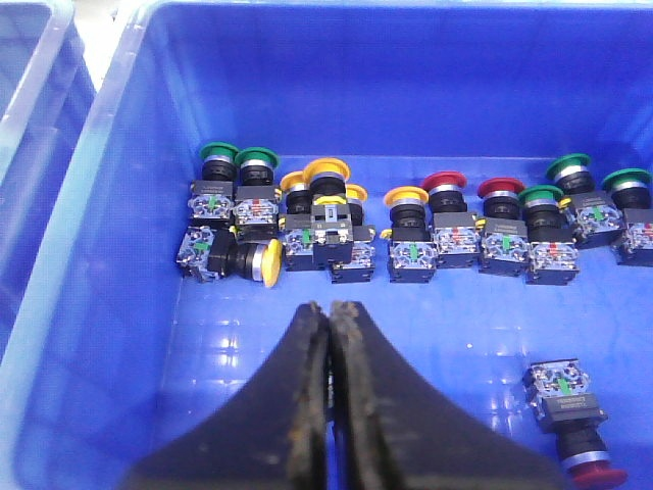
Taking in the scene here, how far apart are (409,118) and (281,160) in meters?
0.125

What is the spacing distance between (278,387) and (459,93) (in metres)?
0.376

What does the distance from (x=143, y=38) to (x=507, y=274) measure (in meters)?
0.321

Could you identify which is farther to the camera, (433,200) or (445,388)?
(433,200)

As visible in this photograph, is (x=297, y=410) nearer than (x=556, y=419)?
Yes

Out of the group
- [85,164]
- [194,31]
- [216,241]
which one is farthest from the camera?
[216,241]

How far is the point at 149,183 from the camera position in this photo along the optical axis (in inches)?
13.16

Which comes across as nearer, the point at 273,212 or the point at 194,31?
the point at 194,31

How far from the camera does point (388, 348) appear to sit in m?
0.089

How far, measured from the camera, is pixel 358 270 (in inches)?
15.32

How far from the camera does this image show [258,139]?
1.493ft

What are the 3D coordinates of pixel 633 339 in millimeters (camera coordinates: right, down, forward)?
(231, 88, 381)

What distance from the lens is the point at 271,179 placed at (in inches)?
16.93

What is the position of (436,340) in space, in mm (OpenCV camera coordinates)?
(83, 90, 384)

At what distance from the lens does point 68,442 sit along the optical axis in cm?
23.1

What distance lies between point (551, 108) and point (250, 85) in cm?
25.1

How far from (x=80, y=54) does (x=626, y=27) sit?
38.8cm

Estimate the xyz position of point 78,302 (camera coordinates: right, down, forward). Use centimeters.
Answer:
(-12.0, 3.9, 24.3)

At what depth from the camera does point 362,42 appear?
0.368m

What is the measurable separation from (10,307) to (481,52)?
349 millimetres

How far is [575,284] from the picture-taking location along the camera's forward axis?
407mm

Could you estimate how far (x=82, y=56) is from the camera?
1.170ft

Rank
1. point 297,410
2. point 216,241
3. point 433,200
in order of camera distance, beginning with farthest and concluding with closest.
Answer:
point 433,200 > point 216,241 > point 297,410
